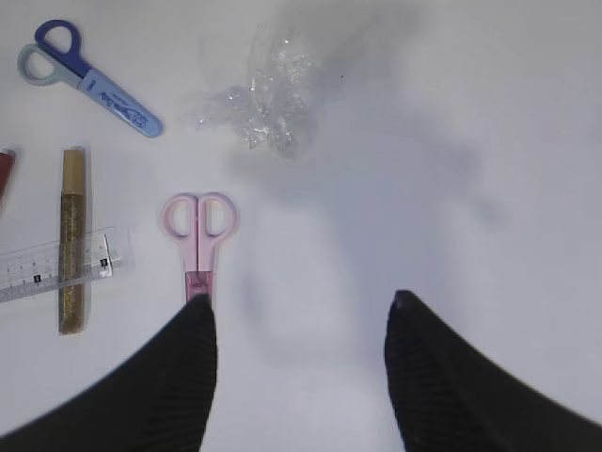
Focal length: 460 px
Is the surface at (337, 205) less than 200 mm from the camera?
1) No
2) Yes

1

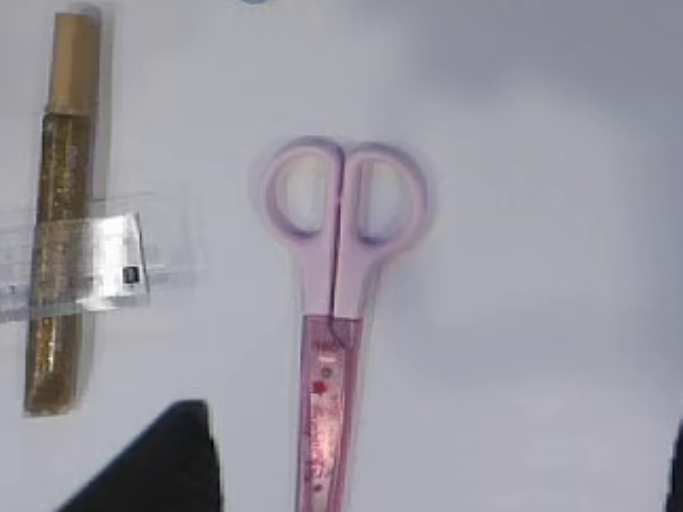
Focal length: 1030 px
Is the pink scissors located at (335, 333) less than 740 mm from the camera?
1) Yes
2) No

1

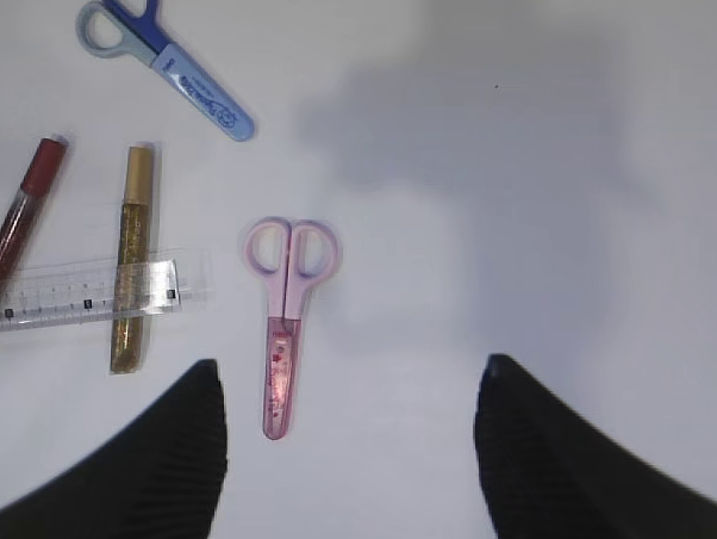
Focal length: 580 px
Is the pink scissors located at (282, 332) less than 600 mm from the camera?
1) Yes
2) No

1

